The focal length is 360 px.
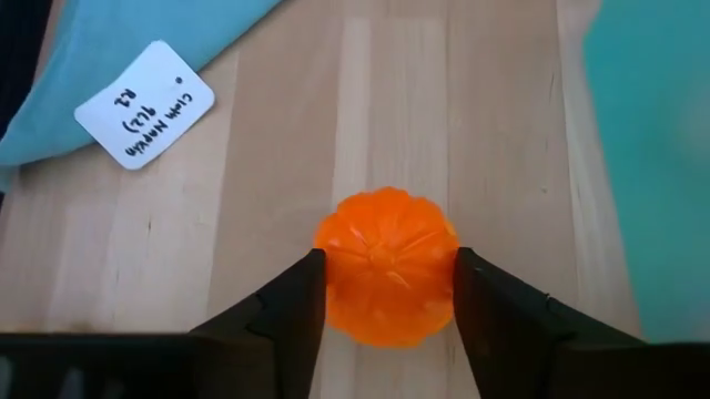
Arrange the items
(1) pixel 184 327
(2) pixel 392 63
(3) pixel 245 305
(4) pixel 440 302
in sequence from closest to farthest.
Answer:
(3) pixel 245 305 < (4) pixel 440 302 < (1) pixel 184 327 < (2) pixel 392 63

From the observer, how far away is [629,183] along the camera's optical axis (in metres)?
0.138

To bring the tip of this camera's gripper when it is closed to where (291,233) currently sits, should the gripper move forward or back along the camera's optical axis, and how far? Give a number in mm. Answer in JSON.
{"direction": "forward", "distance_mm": 31}

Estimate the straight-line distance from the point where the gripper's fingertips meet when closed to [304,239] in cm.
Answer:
4.3

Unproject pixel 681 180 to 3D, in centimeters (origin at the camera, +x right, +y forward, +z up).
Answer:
(12.4, 13.6, 0.9)

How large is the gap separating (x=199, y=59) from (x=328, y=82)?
5.9 centimetres

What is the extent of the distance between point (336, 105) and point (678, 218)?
13.9cm

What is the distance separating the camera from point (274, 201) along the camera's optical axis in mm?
145

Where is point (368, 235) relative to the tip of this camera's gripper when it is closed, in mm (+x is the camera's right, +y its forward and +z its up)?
(-7, 1, 9)

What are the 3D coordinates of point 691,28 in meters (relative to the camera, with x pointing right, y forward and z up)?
(0.137, 0.147, 0.072)

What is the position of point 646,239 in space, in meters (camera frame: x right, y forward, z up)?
(0.108, 0.133, -0.014)

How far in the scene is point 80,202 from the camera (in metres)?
0.150

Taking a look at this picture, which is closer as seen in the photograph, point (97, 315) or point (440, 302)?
point (440, 302)

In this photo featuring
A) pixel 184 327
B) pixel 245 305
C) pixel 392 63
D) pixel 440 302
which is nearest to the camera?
pixel 245 305

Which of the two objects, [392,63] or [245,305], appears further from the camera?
[392,63]

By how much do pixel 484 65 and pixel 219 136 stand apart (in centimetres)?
11.8

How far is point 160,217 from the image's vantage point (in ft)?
0.481

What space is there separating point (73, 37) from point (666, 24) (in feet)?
0.851

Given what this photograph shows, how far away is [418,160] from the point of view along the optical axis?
146 mm

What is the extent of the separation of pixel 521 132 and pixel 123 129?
0.545ft

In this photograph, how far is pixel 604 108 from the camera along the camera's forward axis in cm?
14.5

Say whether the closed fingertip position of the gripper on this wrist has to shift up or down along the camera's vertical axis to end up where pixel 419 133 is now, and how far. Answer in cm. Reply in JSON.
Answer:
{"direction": "up", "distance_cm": 4.8}

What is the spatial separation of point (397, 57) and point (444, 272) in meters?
0.099

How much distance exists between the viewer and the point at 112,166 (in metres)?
0.154

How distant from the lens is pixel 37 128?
0.144 meters

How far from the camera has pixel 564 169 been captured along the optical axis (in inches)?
5.57
